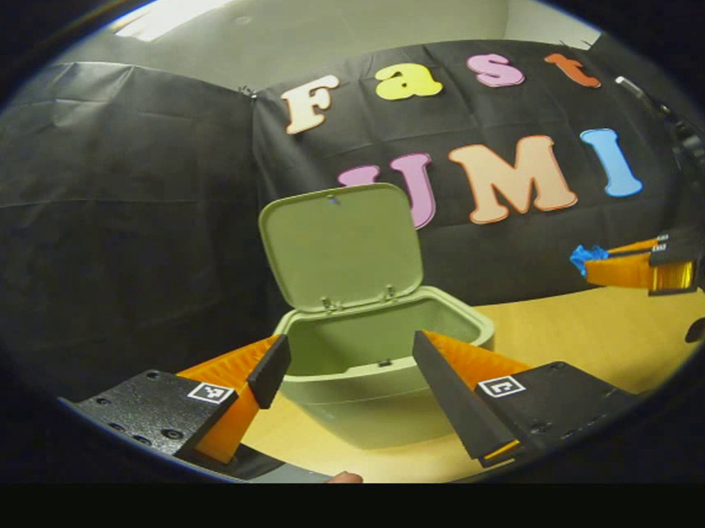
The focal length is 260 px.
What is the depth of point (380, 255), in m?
0.365
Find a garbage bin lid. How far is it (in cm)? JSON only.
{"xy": [338, 235], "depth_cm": 35.5}
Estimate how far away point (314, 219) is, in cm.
34.8
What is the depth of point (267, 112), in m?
1.029
